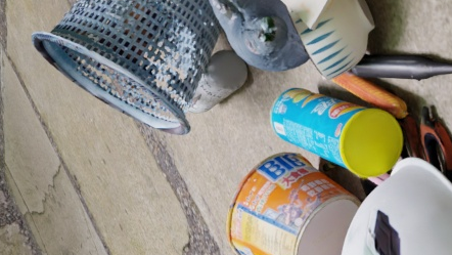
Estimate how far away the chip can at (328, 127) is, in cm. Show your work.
Opposite edges: (277, 98), (400, 157)
Real size parallel to the image plane ≈ 15.2 cm
Size in pixels = √((400 − 277)² + (157 − 98)²) = 136 px
Focal length ≈ 940 px
Depth = focal length × real size ÷ size in pixels = 940 × 15.2 ÷ 136 = 105.1 cm
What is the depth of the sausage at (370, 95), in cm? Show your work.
Opposite edges: (337, 75), (408, 112)
Real size parallel to the image plane ≈ 8.7 cm
Size in pixels = √((408 − 337)² + (112 − 75)²) = 80 px
Depth = focal length × real size ÷ size in pixels = 940 × 8.7 ÷ 80 = 102.2 cm
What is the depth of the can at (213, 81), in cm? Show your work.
Opposite edges: (229, 49), (197, 113)
Real size parallel to the image plane ≈ 10.2 cm
Size in pixels = √((229 − 197)² + (113 − 49)²) = 72 px
Depth = focal length × real size ÷ size in pixels = 940 × 10.2 ÷ 72 = 133.2 cm
